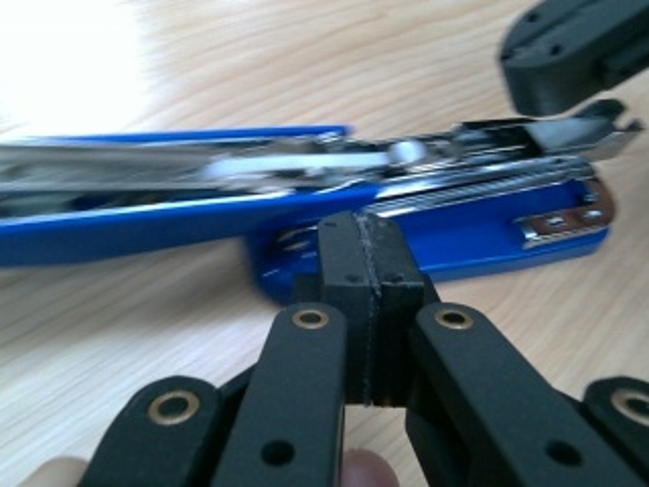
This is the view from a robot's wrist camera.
Input: What is the depth value of point 165,31?
[A] 15.6 in
[B] 7.3 in
[C] 72.1 in
[D] 33.5 in
Output: [B] 7.3 in
Input: Could you check which is nearer to the camera, point 177,35 or point 53,437?
[A] point 53,437
[B] point 177,35
Output: [A] point 53,437
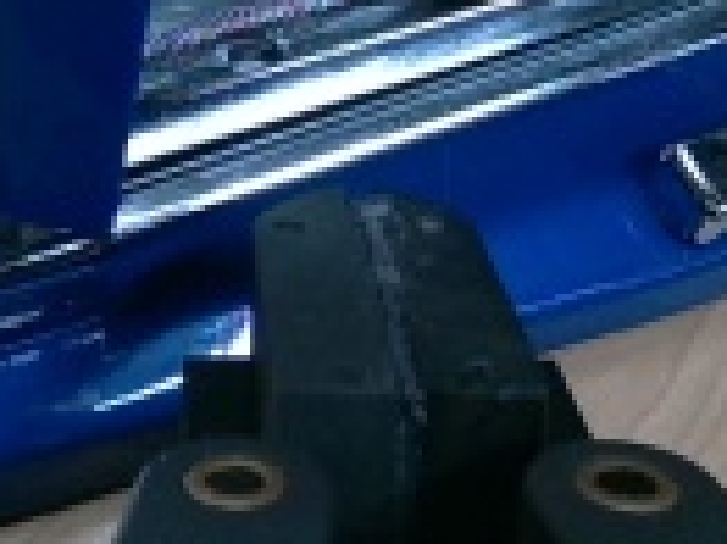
Input: What is the depth value of point 463,102?
[A] 4.5 in
[B] 2.2 in
Output: [A] 4.5 in
Input: Could you check which is nearer to the camera, point 446,291 or point 208,208?
[A] point 208,208
[B] point 446,291
Output: [B] point 446,291
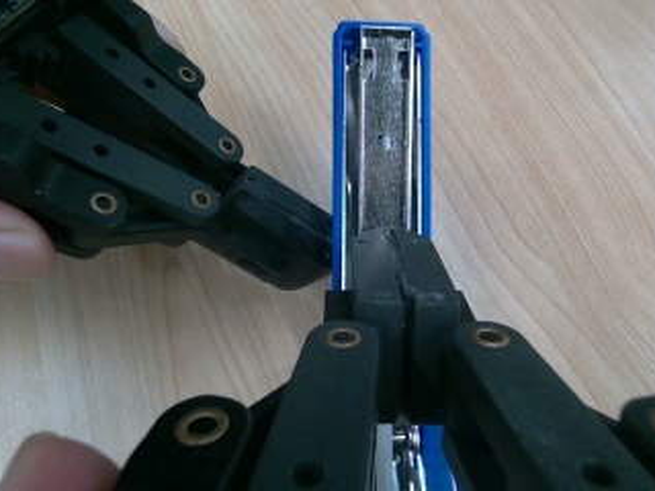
Input: What is the depth value of point 600,395?
[A] 5.7 in
[B] 3.2 in
Output: [A] 5.7 in
Input: Could you check which is nearer to the camera, point 344,95 or point 565,234?
[A] point 565,234
[B] point 344,95
Output: [B] point 344,95
